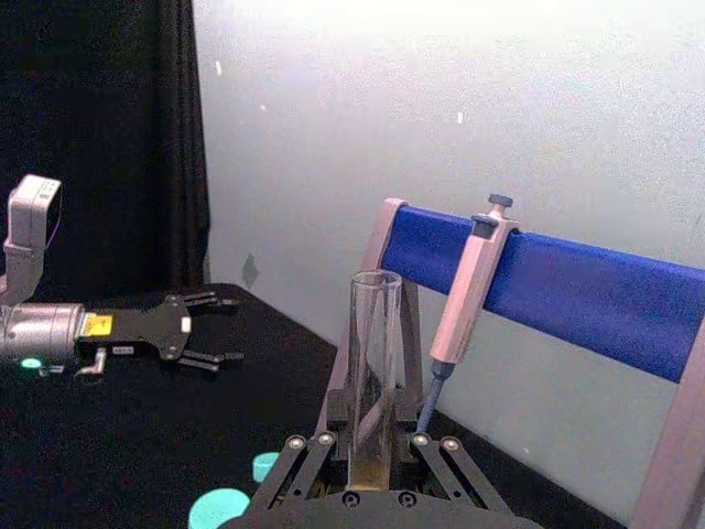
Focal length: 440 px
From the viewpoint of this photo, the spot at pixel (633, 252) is 37cm away.
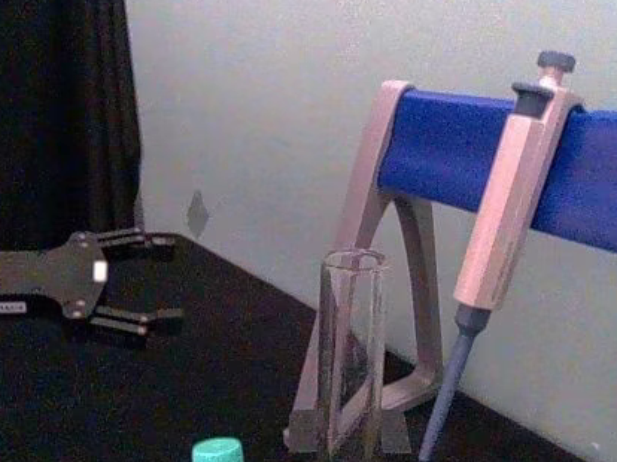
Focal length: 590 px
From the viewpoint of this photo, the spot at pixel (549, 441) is 46cm away.
